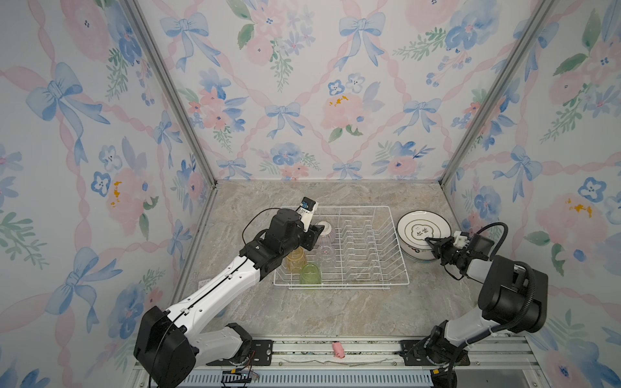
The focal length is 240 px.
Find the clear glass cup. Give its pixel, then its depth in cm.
(325, 254), 85.4 cm
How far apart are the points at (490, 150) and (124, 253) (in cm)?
130.8
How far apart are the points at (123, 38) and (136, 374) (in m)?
0.99
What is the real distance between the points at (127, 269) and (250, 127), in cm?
67.9
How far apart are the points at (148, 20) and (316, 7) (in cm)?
51.7
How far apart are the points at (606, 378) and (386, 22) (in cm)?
110.0
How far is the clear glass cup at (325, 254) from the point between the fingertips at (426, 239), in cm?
41.4
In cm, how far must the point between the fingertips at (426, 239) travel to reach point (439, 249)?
10.3
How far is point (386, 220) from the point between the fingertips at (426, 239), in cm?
16.7
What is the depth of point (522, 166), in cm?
79.6
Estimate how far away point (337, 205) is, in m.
1.14
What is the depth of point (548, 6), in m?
0.69
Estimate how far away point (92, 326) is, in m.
0.58
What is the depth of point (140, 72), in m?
0.76
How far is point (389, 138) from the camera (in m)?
1.08
